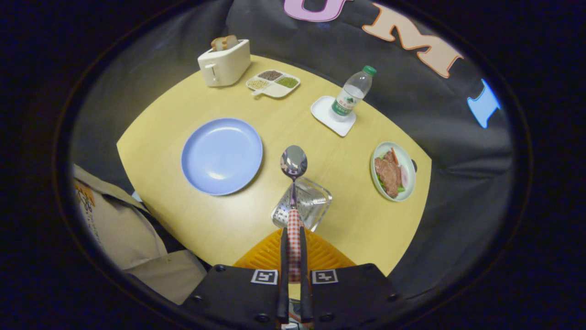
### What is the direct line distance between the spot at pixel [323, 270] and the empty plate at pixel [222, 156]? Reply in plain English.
Approximately 353 millimetres.

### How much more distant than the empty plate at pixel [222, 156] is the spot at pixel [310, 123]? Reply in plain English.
My estimate is 80 millimetres.

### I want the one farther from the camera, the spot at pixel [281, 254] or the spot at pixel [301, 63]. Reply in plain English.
The spot at pixel [301, 63], by depth.

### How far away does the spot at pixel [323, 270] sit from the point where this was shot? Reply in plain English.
The depth is 67 millimetres.

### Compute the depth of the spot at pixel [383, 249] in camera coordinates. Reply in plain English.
330 millimetres, roughly.

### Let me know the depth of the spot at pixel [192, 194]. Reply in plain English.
Its depth is about 304 millimetres.

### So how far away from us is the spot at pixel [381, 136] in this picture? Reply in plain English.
Its depth is about 458 millimetres.

